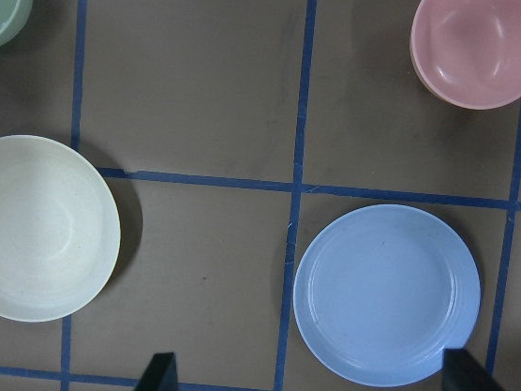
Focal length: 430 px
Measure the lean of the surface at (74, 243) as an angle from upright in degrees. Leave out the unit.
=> 89
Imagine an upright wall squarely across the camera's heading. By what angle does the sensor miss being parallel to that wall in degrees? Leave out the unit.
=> 85
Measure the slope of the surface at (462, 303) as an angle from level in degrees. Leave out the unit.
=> 32
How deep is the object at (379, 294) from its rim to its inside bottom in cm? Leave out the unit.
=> 1.7
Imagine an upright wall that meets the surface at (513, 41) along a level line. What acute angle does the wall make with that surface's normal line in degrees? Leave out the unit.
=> 56
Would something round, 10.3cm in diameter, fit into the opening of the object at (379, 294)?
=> Yes
